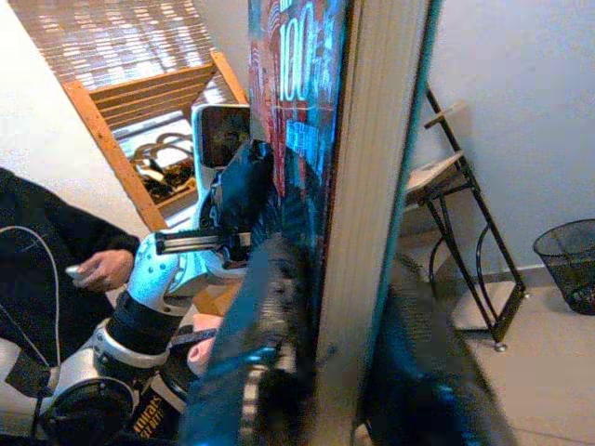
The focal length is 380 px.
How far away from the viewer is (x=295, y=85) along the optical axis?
87 millimetres

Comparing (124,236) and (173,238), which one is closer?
(173,238)

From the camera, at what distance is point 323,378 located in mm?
67

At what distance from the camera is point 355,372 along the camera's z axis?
6.7 cm

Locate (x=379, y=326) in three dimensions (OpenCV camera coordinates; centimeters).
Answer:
(1.5, 1.9, 6.5)

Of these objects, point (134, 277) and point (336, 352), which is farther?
point (134, 277)

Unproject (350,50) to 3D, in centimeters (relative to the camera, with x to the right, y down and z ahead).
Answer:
(0.8, -2.5, 5.6)

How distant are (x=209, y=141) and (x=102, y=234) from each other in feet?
2.634

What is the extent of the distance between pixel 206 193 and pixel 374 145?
20.0 centimetres

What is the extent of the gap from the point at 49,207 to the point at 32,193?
0.049 meters

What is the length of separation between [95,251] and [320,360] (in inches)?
38.90

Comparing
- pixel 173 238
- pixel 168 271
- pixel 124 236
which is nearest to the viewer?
pixel 173 238

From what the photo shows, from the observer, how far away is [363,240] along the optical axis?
0.061m

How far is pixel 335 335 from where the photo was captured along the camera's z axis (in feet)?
0.213

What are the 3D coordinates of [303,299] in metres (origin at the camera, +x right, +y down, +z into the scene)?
(0.001, 0.014, 0.066)

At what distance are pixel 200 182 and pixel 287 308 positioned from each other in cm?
20.9

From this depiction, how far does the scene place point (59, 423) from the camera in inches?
12.08

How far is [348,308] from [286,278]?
1.2cm

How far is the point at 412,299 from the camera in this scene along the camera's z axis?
6.6 cm

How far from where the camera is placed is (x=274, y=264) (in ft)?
0.236

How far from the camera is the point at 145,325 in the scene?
319 mm

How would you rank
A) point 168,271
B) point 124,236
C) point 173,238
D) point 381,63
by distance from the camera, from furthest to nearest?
1. point 124,236
2. point 168,271
3. point 173,238
4. point 381,63
